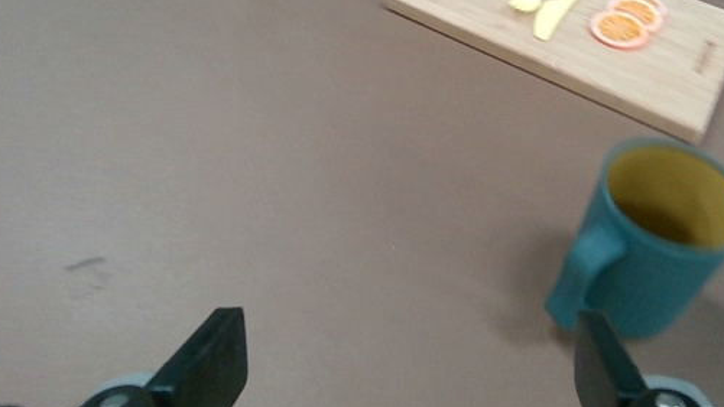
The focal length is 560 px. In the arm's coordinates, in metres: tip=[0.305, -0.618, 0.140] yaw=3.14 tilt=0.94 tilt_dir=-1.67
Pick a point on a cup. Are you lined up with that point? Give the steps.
Cup: pixel (666, 218)
Going straight down, the gripper lands: below the image
Offset right in the image ≈ 0.160 m
Offset up in the image ≈ 0.137 m
Image right, in the arm's axes = (cos(yaw), sin(yaw)) = (cos(3.14), sin(3.14)) = (-1.000, 0.002)
Image up, in the arm's axes = (-sin(yaw), cos(yaw)) = (-0.002, -1.000)
Move = offset right × image right + offset up × image up = 0.160 × (-1.000, 0.002) + 0.137 × (-0.002, -1.000) = (-0.160, -0.137) m
New position = tip + move = (0.305, -0.618) + (-0.160, -0.137) = (0.145, -0.755) m
Distance to move = √((-0.160)² + (-0.137)²) = 0.211 m
Lined up (within 0.02 m)? 0.211 ≥ 0.02, so no
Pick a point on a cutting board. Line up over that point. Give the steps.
Cutting board: pixel (664, 84)
Going straight down, the gripper lands: below the image
Offset right in the image ≈ 0.232 m
Offset up in the image ≈ 0.331 m
Image right, in the arm's axes = (cos(yaw), sin(yaw)) = (cos(3.14), sin(3.14)) = (-1.000, 0.002)
Image up, in the arm's axes = (-sin(yaw), cos(yaw)) = (-0.002, -1.000)
Move = offset right × image right + offset up × image up = 0.232 × (-1.000, 0.002) + 0.331 × (-0.002, -1.000) = (-0.233, -0.331) m
New position = tip + move = (0.305, -0.618) + (-0.233, -0.331) = (0.072, -0.949) m
Distance to move = √((-0.233)² + (-0.331)²) = 0.405 m
Lined up before the move (within 0.02 m)? 0.405 ≥ 0.02, so no
